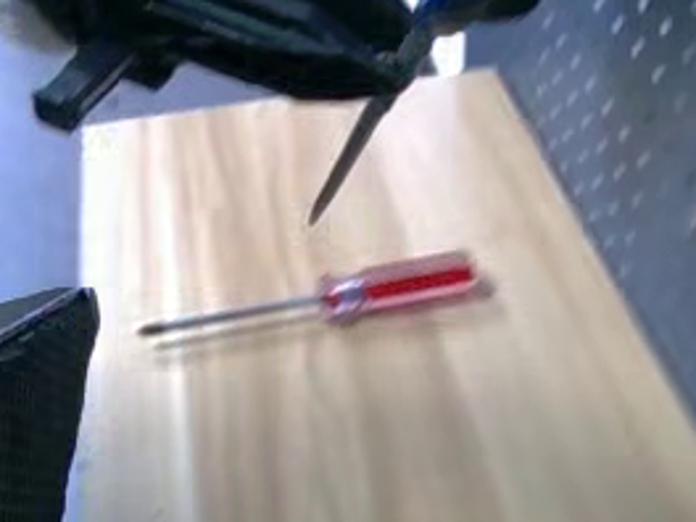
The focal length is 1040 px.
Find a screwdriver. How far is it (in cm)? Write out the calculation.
Position in the image: (438, 278)
Opposite edges: (145, 337), (478, 270)
Span in the image = sqrt((478 - 145)^2 + (337 - 270)^2) = 340 px
True span: about 18.3 cm
Depth = focal length * true span / span in the image = 1040 * 18.3 / 340 = 56.0 cm
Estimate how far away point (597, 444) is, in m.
0.48
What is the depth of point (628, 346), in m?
0.53
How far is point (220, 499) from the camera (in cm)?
47.0
